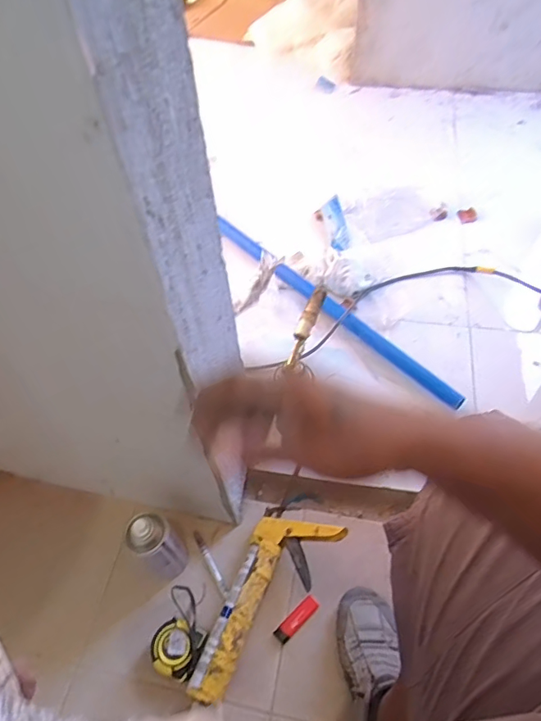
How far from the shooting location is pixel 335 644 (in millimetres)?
726

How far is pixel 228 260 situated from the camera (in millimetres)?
1214

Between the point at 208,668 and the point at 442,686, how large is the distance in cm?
36.8

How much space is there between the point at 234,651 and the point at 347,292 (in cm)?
70.5

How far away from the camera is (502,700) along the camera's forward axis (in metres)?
0.41

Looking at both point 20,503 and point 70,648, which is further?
point 20,503

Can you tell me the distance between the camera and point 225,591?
0.78 m

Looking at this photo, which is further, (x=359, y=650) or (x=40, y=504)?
(x=40, y=504)

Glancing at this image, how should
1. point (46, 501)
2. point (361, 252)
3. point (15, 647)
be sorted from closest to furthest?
1. point (15, 647)
2. point (46, 501)
3. point (361, 252)

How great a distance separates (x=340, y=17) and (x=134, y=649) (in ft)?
6.36

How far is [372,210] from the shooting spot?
4.011 ft

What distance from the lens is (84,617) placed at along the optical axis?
78.0 centimetres

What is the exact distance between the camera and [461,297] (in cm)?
106.2

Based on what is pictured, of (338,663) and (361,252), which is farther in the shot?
(361,252)

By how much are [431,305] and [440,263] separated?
0.20 meters

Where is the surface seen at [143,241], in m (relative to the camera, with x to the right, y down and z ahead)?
(-0.089, -0.084, 0.345)

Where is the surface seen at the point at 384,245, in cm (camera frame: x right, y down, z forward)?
(27.9, -28.3, 120.8)

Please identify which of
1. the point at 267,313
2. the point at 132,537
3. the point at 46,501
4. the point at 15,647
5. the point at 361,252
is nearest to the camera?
the point at 132,537

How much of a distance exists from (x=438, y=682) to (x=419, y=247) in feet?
3.29

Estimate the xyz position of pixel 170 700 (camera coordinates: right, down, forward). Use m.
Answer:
(-0.145, 0.494, 0.716)

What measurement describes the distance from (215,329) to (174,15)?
0.30m

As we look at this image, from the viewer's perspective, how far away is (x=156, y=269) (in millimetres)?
367

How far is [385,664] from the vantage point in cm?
65.4
